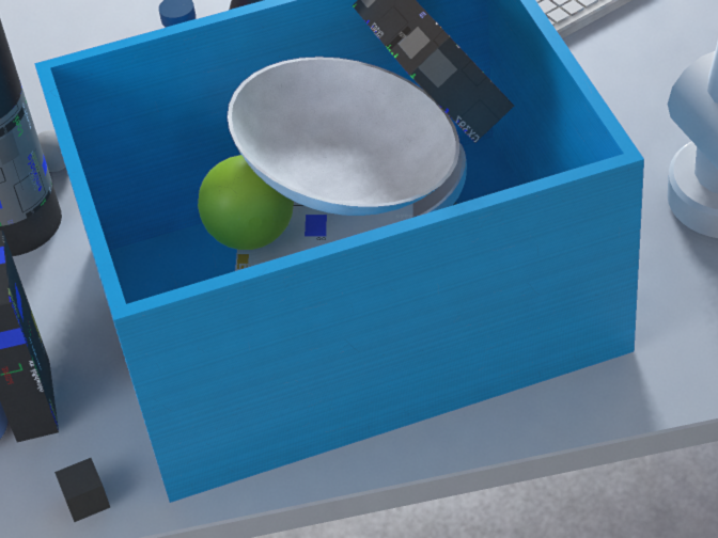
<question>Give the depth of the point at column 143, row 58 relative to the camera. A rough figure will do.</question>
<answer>1.3 meters.</answer>
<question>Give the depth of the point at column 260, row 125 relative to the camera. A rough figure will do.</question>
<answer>1.3 meters.</answer>
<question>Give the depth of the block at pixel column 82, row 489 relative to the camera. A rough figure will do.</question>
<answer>1.3 meters.</answer>
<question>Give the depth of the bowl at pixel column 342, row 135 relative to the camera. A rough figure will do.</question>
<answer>1.3 meters.</answer>
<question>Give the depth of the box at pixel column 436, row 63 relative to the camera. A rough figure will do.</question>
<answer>1.2 meters.</answer>
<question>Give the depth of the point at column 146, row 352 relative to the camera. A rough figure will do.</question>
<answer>1.2 meters.</answer>
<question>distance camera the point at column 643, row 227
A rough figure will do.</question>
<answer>1.4 meters.</answer>
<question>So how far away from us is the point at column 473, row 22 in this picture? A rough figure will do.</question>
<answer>1.4 meters.</answer>
